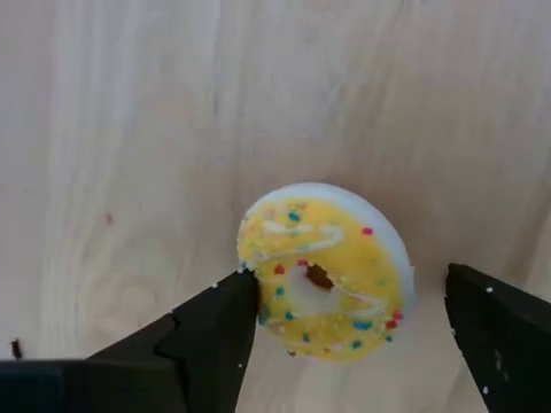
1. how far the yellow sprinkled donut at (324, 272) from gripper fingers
1.6 centimetres
